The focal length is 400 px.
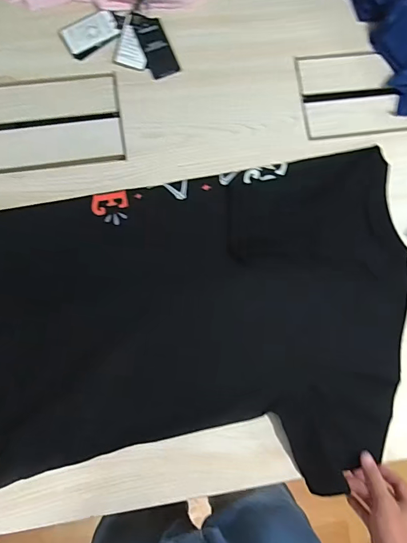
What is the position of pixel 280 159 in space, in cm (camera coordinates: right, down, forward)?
(12.7, -18.2, 65.7)

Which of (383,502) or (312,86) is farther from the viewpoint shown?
(312,86)

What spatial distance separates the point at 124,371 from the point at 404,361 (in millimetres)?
448

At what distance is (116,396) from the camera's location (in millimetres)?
657

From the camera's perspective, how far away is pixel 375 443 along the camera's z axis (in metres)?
0.607

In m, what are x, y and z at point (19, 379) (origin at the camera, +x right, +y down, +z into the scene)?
(-0.279, 0.164, 0.607)

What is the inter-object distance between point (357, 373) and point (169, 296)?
32.3cm

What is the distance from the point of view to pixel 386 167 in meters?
0.668

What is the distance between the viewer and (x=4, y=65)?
2.120ft

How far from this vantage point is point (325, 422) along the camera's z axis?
0.611 metres

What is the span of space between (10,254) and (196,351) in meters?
0.326

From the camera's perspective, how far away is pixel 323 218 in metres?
0.644

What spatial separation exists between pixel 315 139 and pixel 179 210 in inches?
10.19

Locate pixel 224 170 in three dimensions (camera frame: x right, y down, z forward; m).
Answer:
(0.033, -0.161, 0.643)

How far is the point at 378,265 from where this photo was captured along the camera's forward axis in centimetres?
63.7

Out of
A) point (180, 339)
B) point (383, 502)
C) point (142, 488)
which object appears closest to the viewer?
point (383, 502)

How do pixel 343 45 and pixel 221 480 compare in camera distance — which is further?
pixel 343 45

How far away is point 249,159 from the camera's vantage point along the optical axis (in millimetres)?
653

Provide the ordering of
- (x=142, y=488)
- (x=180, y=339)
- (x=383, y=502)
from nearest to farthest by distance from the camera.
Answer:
(x=383, y=502) < (x=142, y=488) < (x=180, y=339)

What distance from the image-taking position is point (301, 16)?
694 millimetres

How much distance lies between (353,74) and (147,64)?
0.352m

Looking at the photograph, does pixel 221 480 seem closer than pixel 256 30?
Yes

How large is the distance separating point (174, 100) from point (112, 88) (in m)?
0.102
